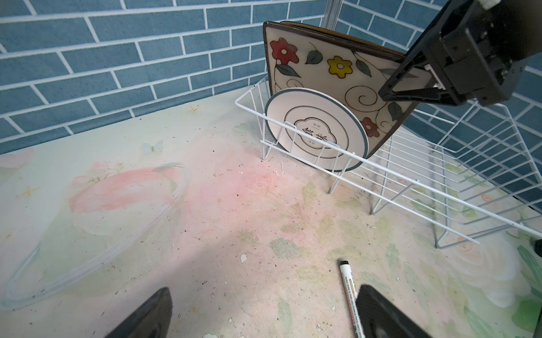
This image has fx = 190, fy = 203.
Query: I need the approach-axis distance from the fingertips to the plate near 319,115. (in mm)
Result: Roughly 235 mm ahead of the tips.
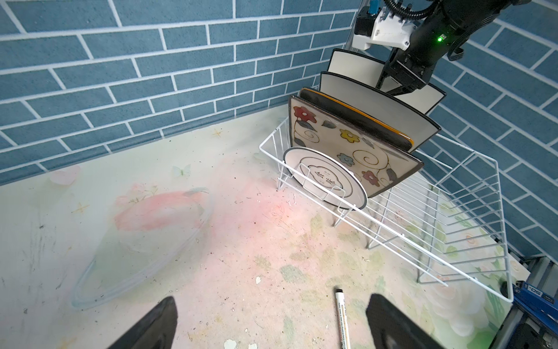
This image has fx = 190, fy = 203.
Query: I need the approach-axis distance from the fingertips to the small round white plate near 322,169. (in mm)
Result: Roughly 284 mm ahead of the tips.
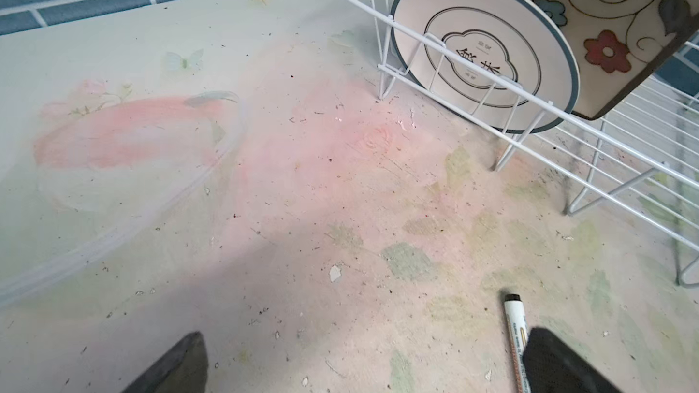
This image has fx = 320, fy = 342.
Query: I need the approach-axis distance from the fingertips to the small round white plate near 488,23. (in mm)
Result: Roughly 218 mm ahead of the tips.
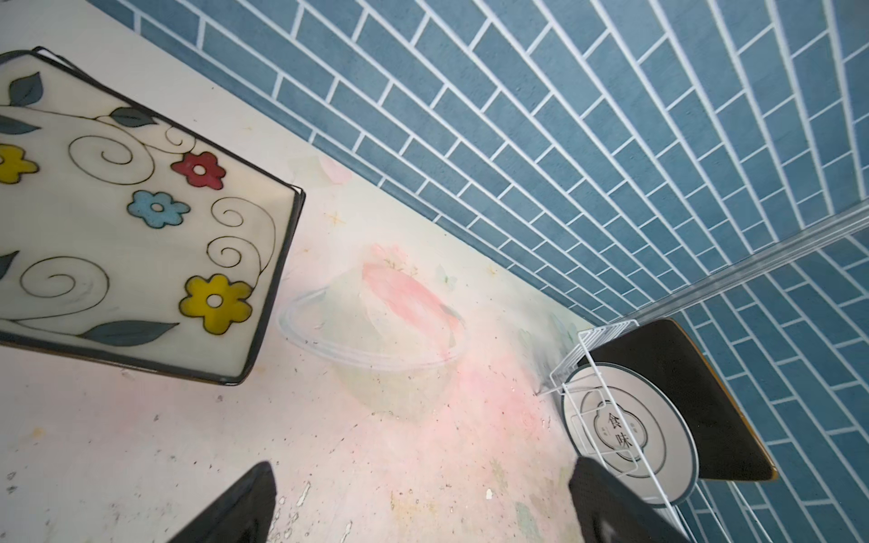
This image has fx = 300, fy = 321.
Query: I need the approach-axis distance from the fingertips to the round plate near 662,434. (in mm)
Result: Roughly 201 mm ahead of the tips.
